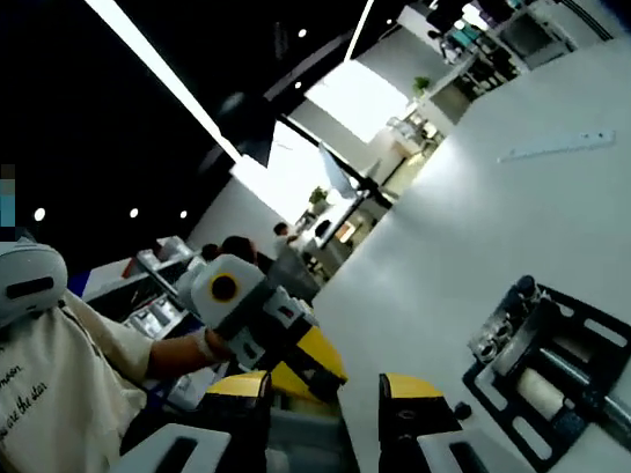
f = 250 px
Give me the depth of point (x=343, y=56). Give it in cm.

~382.1 centimeters

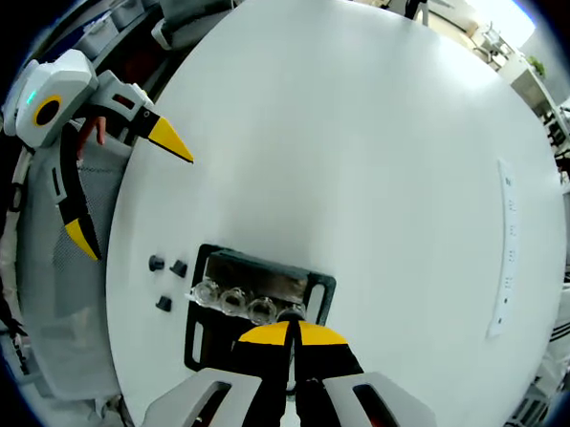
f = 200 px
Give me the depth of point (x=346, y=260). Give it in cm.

~18.5 centimeters

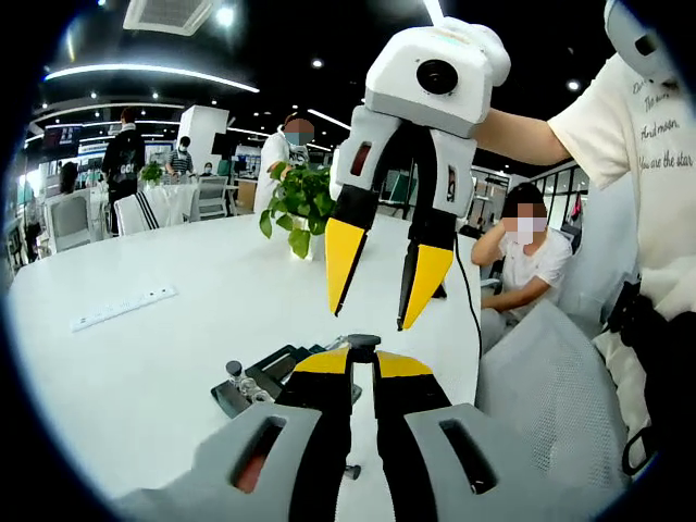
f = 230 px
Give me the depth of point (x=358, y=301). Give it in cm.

~51.0 centimeters

